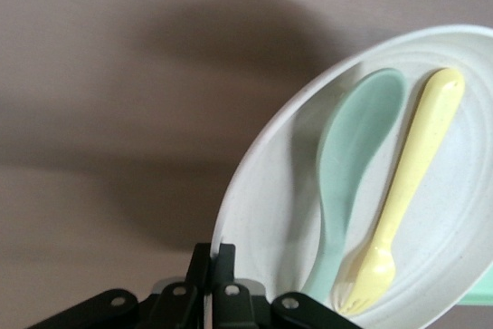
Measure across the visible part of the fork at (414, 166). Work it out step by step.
Real size ≈ 16.0 cm
Endpoints: (358, 312), (453, 69)
Size in pixels = √((453 − 358)² + (312 − 69)²) = 261 px
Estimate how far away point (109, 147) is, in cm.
22.6
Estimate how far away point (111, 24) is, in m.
0.197
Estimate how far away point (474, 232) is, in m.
0.238
